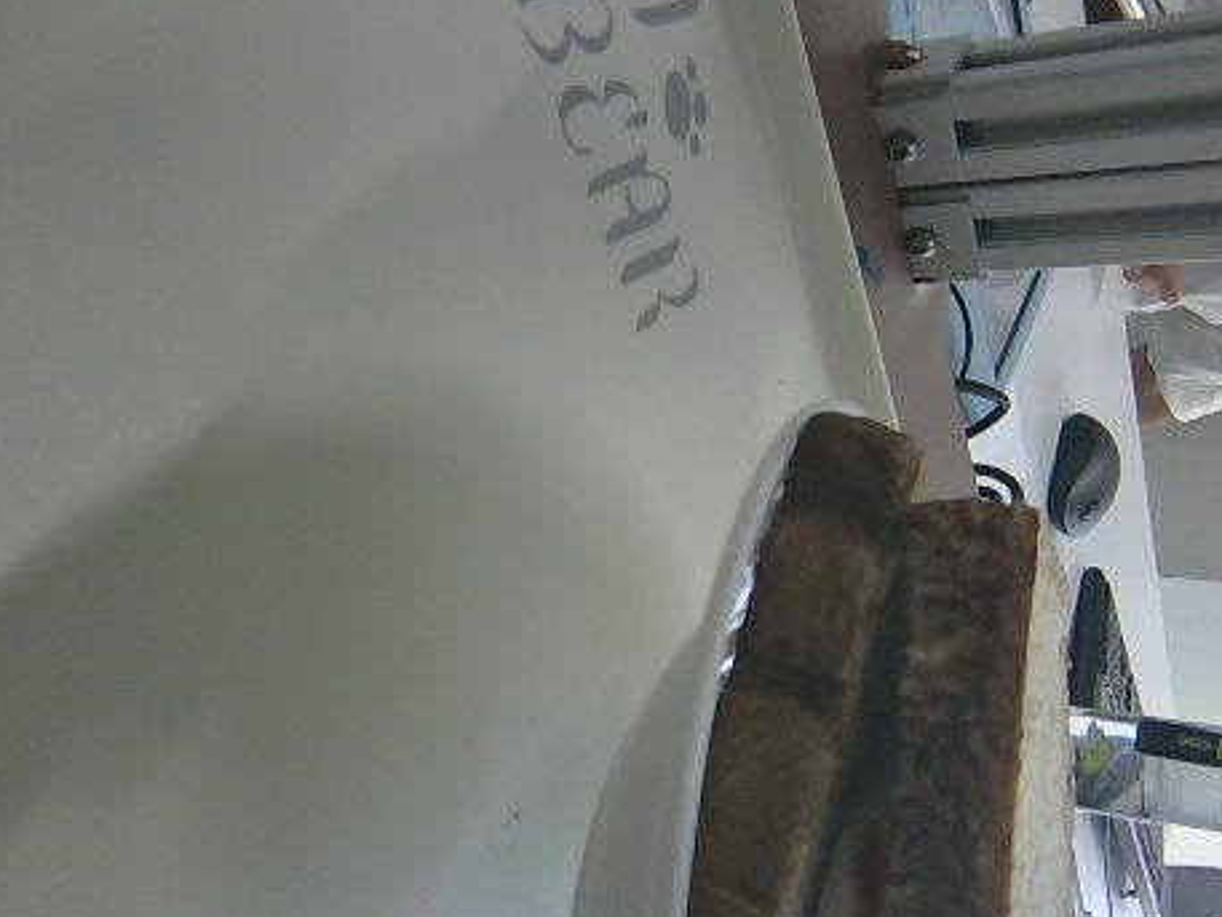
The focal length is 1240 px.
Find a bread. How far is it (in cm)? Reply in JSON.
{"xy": [891, 768], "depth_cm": 14.3}
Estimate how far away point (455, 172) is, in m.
0.217
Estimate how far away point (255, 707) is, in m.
0.184
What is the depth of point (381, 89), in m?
0.201
